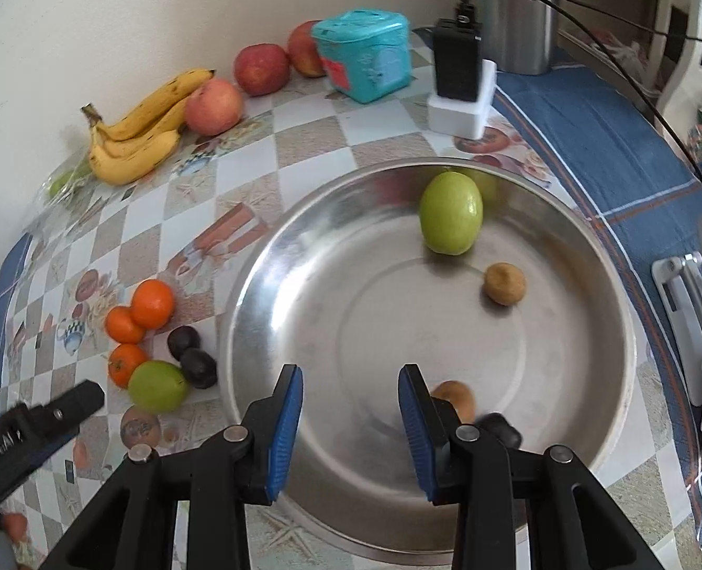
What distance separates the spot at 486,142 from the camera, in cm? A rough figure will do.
Somewhere near 24 cm.
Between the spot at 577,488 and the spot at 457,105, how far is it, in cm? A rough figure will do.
I get 26 cm.
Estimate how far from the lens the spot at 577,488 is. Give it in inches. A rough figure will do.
Approximately 2 in.
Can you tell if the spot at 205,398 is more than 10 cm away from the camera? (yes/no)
Yes.
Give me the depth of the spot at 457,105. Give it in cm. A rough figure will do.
Around 22 cm.
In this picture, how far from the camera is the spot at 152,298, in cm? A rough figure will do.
Estimated at 20 cm.
